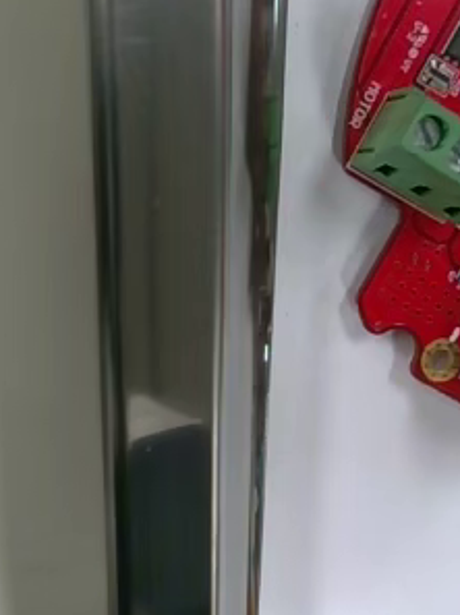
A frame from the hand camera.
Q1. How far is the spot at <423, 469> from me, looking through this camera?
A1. About 6 in.

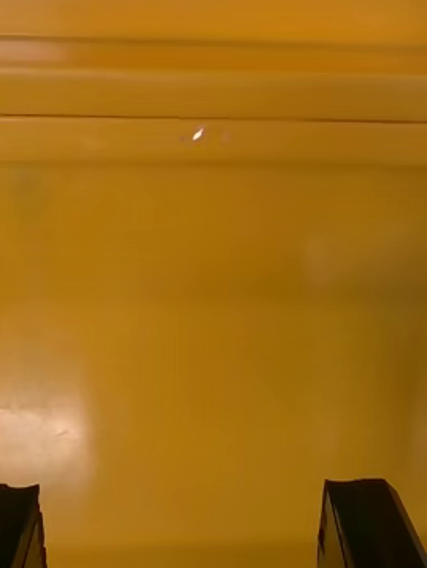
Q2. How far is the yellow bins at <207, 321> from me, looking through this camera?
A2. About 12 in.

